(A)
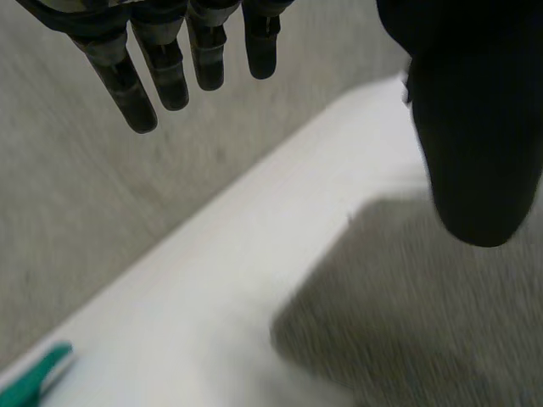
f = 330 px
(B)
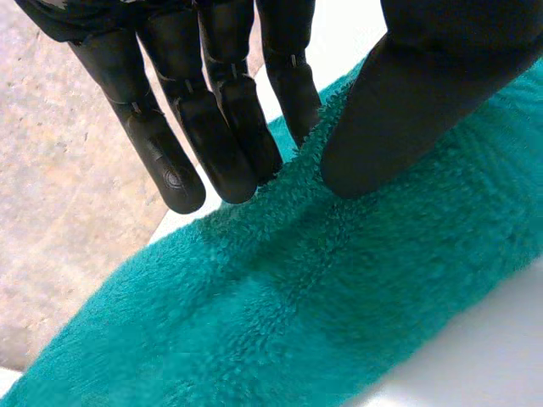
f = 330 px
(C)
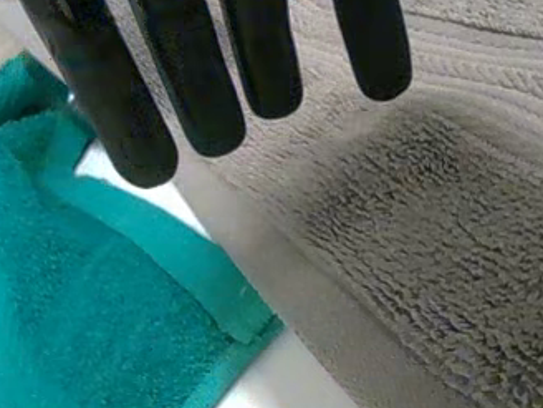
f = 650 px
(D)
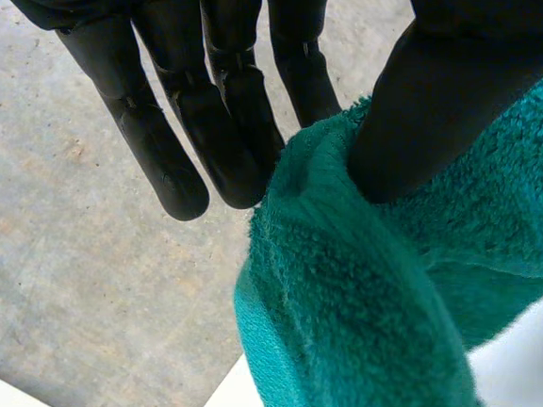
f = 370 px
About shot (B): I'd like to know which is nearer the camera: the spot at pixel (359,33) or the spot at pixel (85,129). spot at pixel (359,33)
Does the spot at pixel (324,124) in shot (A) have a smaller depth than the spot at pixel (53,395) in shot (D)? no
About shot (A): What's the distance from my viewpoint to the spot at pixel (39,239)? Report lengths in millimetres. 564
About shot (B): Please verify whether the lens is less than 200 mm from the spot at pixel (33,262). no
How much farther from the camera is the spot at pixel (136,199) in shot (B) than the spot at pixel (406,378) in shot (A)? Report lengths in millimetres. 293
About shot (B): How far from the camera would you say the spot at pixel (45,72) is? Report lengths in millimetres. 429
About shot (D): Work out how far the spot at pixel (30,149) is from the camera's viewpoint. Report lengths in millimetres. 543
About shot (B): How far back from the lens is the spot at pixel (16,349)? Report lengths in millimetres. 450
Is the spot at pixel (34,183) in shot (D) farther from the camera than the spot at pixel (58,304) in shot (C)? yes
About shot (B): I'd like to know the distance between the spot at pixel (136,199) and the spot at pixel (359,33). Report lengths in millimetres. 375
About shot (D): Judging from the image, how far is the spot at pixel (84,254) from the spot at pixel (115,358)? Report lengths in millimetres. 173
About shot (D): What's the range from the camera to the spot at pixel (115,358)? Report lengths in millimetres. 580
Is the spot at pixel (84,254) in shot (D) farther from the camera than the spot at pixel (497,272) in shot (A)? yes
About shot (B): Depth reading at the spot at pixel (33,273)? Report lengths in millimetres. 449
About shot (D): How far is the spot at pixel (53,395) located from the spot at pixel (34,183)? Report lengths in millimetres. 320
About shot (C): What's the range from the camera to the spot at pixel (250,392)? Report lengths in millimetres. 158
